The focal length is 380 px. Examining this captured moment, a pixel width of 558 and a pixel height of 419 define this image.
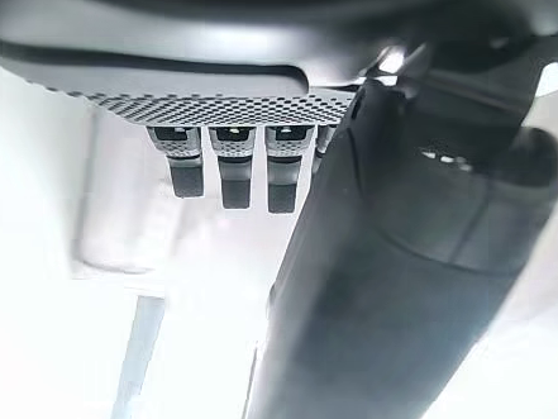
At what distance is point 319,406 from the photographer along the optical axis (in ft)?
0.244

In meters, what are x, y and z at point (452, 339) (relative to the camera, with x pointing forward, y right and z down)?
(0.065, 0.028, 0.021)

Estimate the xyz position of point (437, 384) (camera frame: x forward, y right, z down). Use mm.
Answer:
(69, 27, 30)

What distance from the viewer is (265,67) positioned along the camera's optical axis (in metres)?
0.060

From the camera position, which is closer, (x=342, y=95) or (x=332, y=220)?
(x=332, y=220)

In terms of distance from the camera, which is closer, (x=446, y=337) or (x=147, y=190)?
(x=446, y=337)

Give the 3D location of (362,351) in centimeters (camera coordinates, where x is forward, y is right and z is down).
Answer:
(6.7, 1.4, 2.4)

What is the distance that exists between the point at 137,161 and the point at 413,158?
82.4 cm

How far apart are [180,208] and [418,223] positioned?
857mm

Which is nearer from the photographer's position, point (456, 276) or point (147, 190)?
point (456, 276)

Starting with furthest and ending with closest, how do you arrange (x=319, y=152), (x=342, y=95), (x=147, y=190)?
(x=147, y=190) > (x=319, y=152) > (x=342, y=95)

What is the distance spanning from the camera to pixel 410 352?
0.066 metres

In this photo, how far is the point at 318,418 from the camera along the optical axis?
7.6 cm

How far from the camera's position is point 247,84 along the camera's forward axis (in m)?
0.067

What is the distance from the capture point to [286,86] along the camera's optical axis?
0.221 ft

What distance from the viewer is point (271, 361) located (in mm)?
76

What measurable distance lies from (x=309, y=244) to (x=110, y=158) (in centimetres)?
81.7

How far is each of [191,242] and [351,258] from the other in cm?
89.6

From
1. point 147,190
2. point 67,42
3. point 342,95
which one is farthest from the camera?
point 147,190

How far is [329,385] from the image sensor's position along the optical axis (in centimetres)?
7.1

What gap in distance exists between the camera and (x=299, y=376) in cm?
7.2

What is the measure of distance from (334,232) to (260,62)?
0.029 m

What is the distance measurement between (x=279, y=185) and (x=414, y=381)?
0.414 feet
